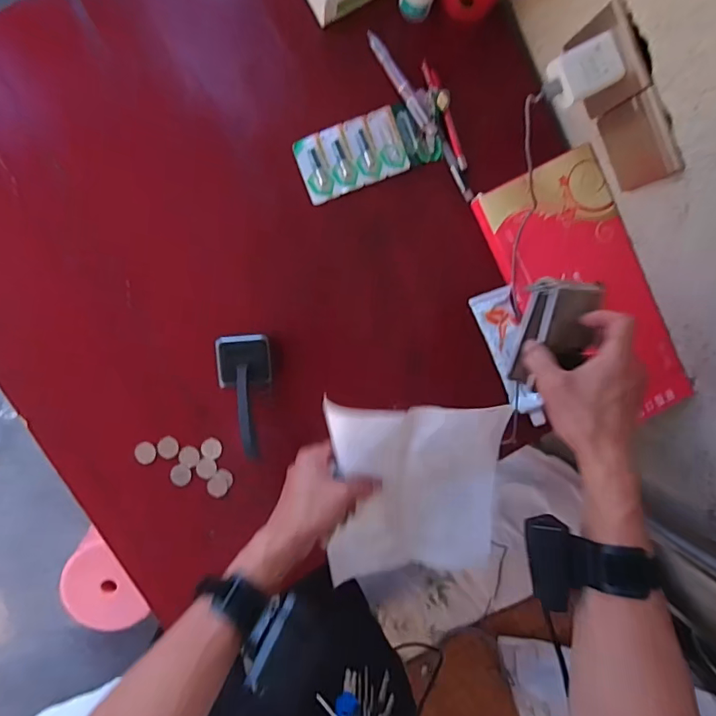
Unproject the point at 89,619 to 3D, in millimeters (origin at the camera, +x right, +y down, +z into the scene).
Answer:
(-597, 581, 1054)

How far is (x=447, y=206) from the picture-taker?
0.578 m

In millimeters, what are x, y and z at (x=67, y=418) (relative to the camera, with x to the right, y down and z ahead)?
(-348, 72, 567)

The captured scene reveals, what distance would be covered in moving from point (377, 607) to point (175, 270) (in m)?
0.697

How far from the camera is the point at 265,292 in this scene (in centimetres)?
59.5

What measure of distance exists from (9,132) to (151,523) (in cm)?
48.5

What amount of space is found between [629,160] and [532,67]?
17.2cm

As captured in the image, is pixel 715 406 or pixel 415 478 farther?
pixel 715 406

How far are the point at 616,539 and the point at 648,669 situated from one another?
87 millimetres

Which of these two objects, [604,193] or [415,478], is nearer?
[415,478]

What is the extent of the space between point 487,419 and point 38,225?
547mm

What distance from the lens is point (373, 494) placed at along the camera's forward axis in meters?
0.518

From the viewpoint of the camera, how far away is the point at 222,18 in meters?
0.546

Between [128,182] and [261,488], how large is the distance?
1.321 feet

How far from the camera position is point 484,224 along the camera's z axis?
0.573 meters

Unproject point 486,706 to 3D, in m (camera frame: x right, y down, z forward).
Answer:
(0.241, 0.653, 0.887)

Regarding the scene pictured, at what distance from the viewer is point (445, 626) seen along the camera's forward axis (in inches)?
34.88

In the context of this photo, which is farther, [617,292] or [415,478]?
[617,292]

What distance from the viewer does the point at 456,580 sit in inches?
34.37

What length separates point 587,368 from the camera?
39.8cm

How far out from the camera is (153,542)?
23.24 inches
